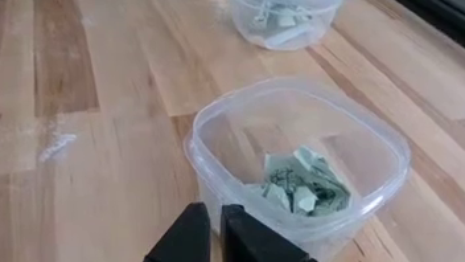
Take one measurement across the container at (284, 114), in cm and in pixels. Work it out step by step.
Actual size ≈ 8.6 cm
Opposite edges: (189, 136), (395, 192)
Size in pixels = √((395 − 189)² + (192 − 136)²) = 213 px
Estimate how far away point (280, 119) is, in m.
0.293
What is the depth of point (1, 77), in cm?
32.3
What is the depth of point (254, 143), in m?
0.273
